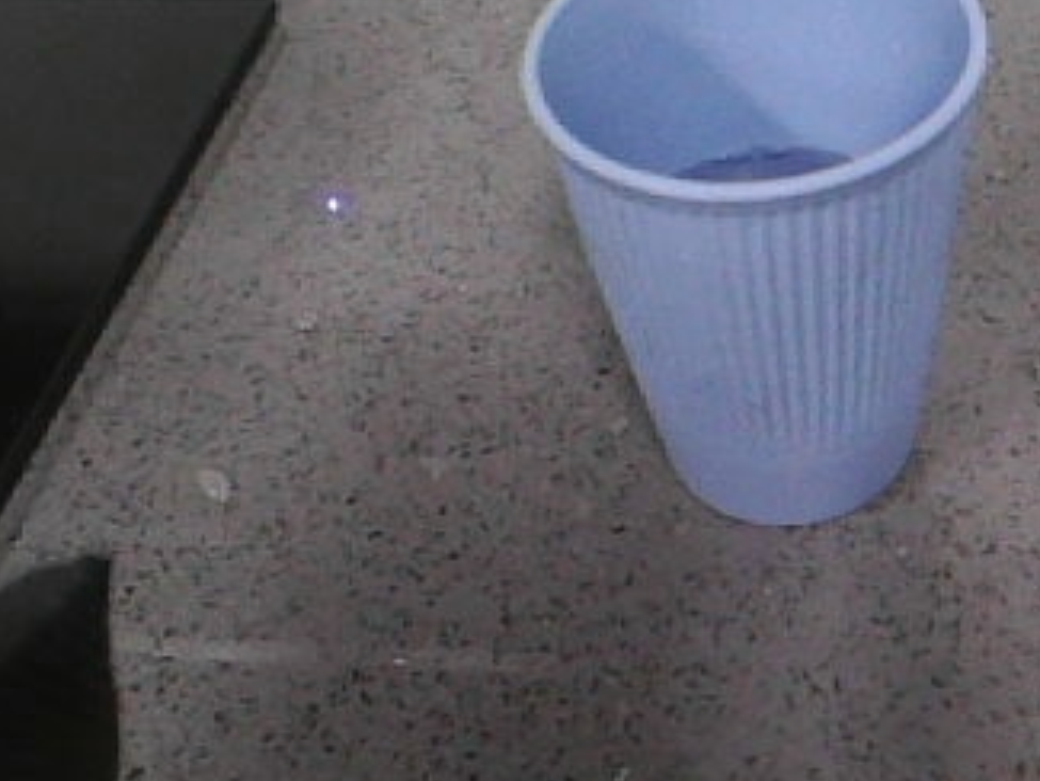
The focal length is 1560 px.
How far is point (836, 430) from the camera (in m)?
0.30
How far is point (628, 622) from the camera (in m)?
0.32
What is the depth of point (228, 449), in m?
0.36
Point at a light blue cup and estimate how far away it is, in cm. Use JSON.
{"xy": [753, 84], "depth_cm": 32.6}
